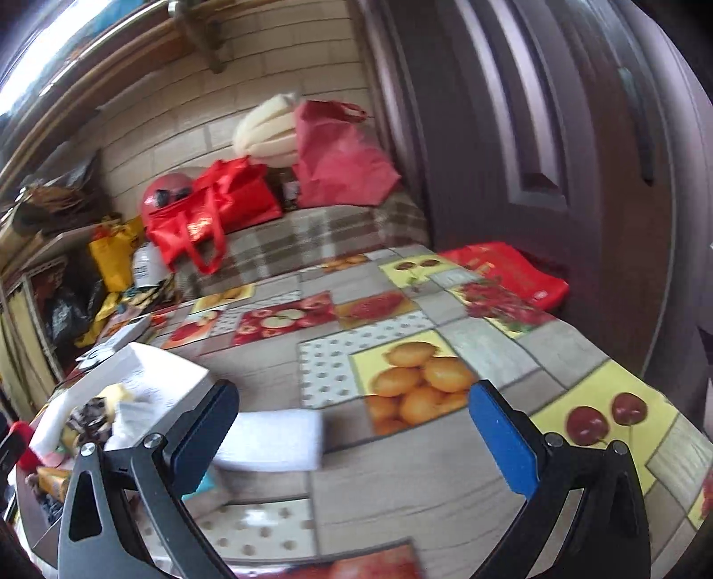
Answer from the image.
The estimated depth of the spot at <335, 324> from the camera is thirty-six centimetres.
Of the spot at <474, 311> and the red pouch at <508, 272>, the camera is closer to the spot at <474, 311>.
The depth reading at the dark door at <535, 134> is forty-two centimetres.
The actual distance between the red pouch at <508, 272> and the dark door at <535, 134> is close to thirty-four centimetres.
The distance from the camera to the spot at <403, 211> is sixty-eight centimetres.
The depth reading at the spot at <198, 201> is sixty-five centimetres.
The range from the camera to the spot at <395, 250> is sixty-one centimetres.
